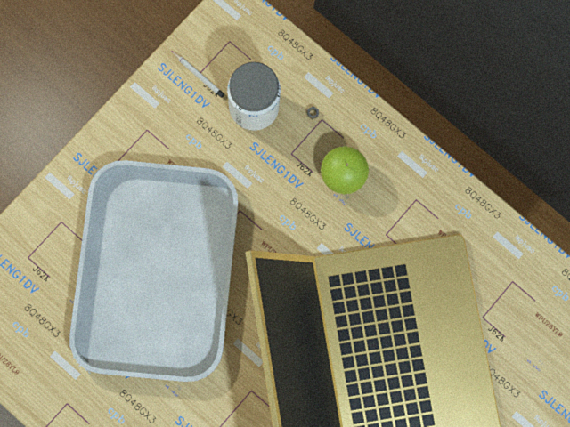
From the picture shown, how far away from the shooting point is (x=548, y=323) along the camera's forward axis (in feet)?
4.491

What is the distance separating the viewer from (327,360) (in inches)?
52.07

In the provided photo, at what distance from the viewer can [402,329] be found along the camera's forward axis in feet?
4.422

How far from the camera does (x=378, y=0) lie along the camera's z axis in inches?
72.69

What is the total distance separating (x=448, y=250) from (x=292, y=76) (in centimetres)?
33.8

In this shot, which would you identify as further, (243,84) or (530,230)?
(530,230)

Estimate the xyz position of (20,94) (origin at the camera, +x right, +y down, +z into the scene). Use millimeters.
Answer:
(-566, -255, 2080)

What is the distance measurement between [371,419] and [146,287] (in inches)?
14.20

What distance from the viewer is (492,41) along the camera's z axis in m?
1.646

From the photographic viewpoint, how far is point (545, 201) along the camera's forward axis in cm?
207.4

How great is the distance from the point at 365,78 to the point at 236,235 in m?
0.840

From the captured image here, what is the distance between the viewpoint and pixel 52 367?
4.384 ft

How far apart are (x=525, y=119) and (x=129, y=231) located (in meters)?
0.823

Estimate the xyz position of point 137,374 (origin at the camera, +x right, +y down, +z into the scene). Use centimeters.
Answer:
(-19.9, 21.7, 131.1)

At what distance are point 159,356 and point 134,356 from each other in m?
0.036

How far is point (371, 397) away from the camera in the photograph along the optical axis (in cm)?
133.1

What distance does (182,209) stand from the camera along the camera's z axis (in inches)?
54.17

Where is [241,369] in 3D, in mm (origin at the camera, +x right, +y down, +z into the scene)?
(-60, 217, 1344)

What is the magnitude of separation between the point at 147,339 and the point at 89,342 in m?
0.080
